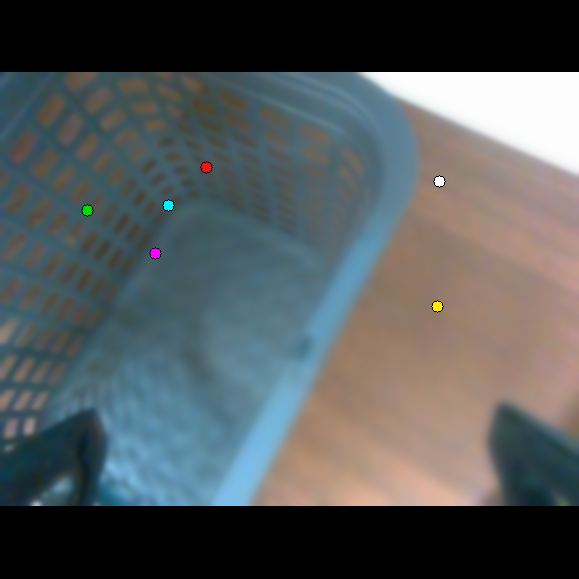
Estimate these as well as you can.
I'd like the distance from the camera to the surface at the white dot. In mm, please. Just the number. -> 525
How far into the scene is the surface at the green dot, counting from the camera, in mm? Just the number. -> 389
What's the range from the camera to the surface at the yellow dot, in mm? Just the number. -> 482
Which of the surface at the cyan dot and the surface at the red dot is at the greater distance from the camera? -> surface at the cyan dot
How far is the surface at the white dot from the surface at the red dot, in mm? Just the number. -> 309
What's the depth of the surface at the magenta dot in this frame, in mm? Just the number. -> 502
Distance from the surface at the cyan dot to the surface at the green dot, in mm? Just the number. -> 120
